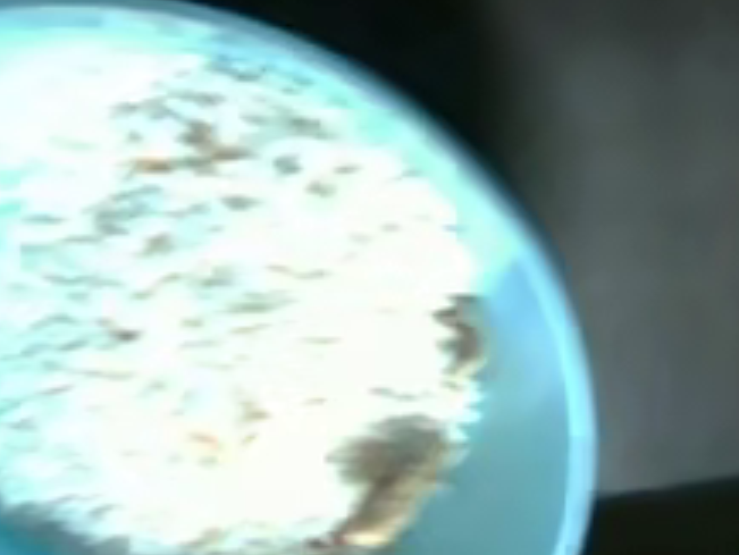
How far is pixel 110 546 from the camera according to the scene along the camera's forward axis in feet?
0.617

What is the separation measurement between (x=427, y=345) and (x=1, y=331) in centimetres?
6.6

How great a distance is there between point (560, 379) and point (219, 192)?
5.8 centimetres

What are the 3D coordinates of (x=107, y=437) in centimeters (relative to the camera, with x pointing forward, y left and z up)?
(18.1, 4.2, -2.6)

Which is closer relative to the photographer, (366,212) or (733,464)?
(366,212)

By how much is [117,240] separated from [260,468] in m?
0.043

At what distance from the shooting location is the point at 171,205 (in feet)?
0.552

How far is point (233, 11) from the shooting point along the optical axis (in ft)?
0.558

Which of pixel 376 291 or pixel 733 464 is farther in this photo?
pixel 733 464

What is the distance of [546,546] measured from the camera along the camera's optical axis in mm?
149

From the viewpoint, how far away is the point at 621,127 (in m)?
0.176

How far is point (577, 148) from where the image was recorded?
0.178 metres

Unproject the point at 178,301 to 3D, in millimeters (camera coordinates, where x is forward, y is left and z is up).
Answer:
(173, 29, -4)

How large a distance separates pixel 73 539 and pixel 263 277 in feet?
0.187

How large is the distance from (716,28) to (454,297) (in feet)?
0.195

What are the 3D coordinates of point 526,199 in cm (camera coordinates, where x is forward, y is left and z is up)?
(18.1, -2.6, 1.3)

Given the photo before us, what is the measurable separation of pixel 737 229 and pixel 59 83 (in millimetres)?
110

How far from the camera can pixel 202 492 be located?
0.184 metres

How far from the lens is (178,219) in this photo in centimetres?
16.9

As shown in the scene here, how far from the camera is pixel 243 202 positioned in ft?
0.550

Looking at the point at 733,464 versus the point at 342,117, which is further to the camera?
the point at 733,464
